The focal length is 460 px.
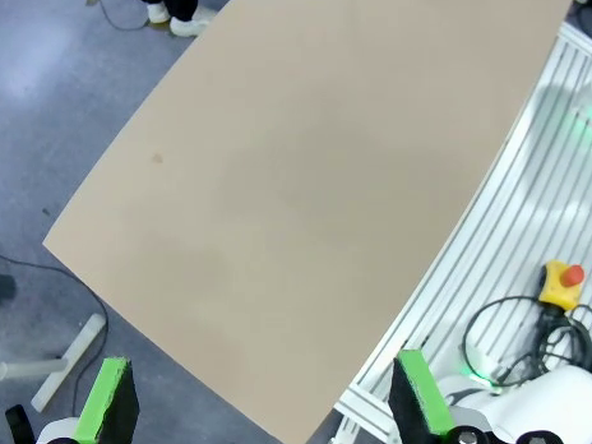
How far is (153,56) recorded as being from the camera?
189.0cm

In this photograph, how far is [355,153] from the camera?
77.9 cm

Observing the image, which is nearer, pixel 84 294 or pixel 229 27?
pixel 229 27

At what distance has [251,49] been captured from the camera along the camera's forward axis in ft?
2.77

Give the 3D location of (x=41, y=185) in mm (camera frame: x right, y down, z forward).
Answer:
(-1099, -166, 1801)

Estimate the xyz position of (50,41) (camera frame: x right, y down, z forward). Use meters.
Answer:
(-1.212, -0.921, 1.977)

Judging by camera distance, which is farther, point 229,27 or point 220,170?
point 229,27

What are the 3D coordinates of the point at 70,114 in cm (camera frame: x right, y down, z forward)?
(-99.5, -49.0, 186.3)

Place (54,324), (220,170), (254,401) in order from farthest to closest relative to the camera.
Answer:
(54,324)
(220,170)
(254,401)

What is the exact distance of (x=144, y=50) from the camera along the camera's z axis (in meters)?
1.90

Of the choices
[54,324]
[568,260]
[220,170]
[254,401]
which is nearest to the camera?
[254,401]

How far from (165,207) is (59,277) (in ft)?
3.95

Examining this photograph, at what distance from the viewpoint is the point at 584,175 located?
34.64 inches

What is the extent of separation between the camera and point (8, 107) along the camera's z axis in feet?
6.28

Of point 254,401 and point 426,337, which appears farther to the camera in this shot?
point 426,337

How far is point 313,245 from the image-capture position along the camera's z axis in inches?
29.48

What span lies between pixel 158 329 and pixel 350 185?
400 millimetres

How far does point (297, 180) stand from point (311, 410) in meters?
0.38

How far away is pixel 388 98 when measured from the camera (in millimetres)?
797

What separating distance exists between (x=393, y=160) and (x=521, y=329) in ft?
1.38

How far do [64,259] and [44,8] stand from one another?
197.4cm

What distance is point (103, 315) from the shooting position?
166.2 centimetres

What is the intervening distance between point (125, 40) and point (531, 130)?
1.76 m
